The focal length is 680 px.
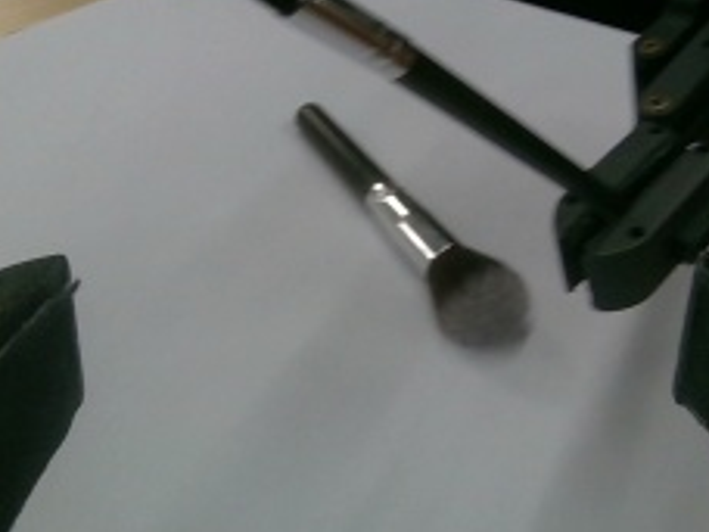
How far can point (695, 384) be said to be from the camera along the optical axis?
0.092m

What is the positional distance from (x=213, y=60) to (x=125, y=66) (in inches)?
2.02

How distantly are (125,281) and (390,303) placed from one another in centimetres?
10.5

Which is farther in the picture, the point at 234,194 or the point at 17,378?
the point at 234,194

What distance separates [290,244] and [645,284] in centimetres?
16.2

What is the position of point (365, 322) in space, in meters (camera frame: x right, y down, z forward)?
(0.004, 0.021, 0.261)

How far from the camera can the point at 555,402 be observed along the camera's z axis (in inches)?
9.59

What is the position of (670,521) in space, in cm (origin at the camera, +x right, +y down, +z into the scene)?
(9.6, 7.8, 21.6)

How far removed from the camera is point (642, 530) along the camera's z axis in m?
0.213

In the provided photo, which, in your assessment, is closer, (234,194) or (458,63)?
(234,194)

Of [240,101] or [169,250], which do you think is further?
[240,101]

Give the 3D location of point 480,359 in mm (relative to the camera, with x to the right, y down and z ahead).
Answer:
(46, 34, 254)

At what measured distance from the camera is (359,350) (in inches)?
9.88

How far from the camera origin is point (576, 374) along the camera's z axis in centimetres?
25.4

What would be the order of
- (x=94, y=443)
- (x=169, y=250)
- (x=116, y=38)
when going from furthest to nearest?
(x=116, y=38) > (x=169, y=250) > (x=94, y=443)

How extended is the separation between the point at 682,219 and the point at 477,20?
0.360 m

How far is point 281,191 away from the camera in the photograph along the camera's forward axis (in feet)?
1.031

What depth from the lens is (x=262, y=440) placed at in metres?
0.220

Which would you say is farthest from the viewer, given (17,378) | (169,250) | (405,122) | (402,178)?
(405,122)

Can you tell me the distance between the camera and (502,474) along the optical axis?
0.221 meters

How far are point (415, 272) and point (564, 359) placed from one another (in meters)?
0.067

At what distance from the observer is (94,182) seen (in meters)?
0.306
